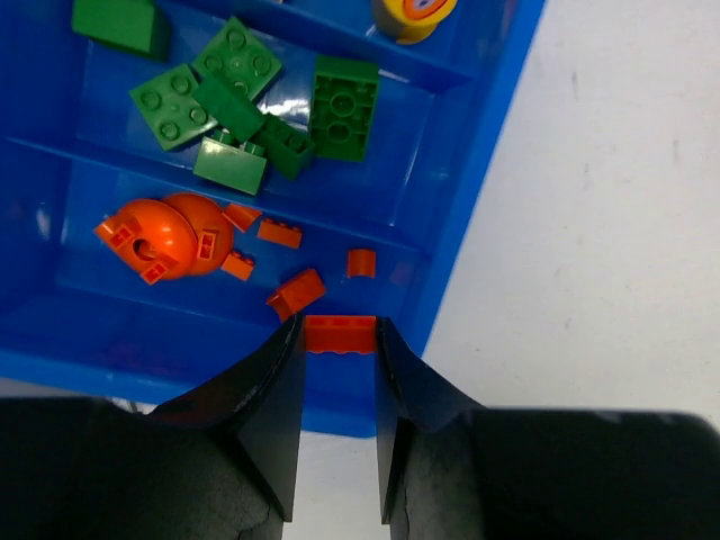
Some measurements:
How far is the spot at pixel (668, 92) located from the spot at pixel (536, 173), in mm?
About 98mm, straight-line.
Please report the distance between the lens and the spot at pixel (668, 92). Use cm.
Roughly 27.3cm from the viewpoint.
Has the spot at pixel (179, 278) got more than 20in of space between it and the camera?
no
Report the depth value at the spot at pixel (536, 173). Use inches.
It's 10.8in away.
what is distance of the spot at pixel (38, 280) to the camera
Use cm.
Maybe 22.7cm.
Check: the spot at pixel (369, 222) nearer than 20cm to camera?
no
